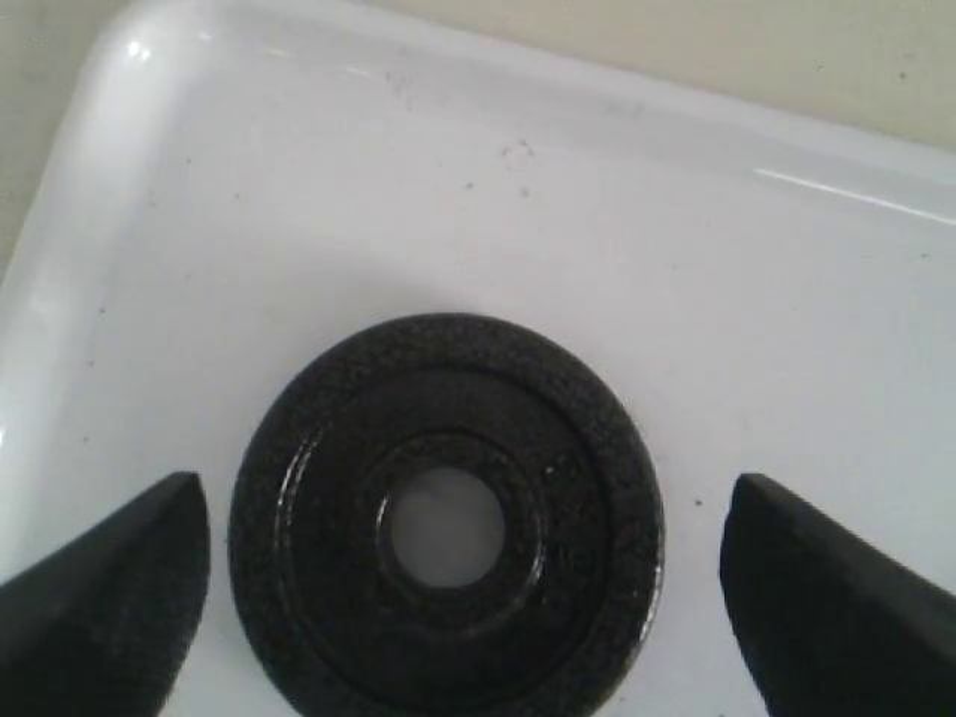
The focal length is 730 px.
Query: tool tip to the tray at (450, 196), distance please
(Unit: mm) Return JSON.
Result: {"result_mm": 87}
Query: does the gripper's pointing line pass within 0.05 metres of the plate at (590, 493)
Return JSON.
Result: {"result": true}
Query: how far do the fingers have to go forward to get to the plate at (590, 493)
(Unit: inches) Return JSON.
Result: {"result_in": 1.0}
